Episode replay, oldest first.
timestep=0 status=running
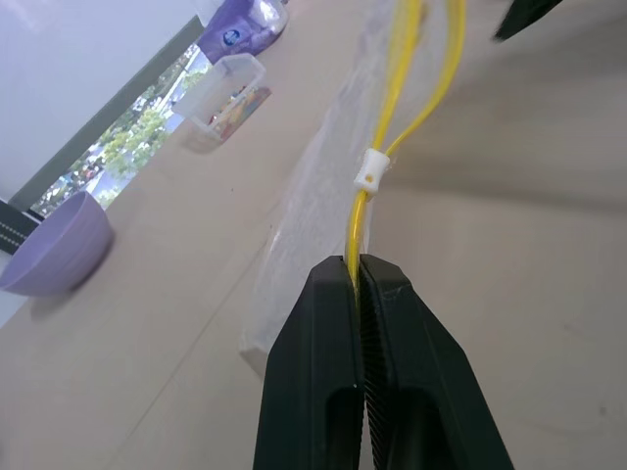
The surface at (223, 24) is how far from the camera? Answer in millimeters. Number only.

504

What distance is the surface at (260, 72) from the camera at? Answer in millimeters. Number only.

408

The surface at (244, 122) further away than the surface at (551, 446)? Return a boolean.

true

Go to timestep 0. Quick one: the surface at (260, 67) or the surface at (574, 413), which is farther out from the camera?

surface at (260, 67)

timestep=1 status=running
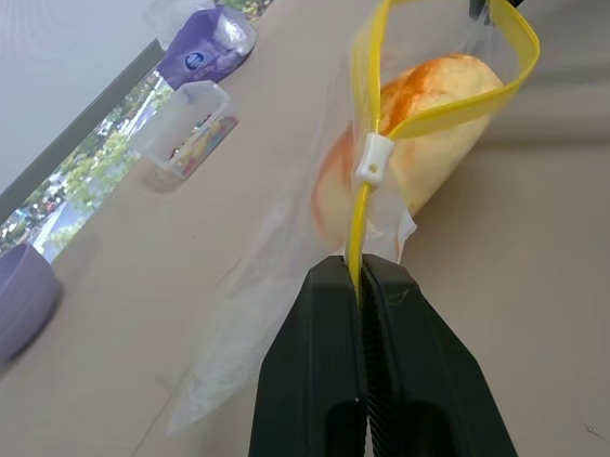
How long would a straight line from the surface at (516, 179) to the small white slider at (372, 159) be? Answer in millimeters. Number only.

93

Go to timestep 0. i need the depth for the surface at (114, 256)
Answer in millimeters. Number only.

368

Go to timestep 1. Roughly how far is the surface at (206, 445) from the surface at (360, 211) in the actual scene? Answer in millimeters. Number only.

120

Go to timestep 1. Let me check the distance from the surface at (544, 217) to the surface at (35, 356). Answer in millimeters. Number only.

341

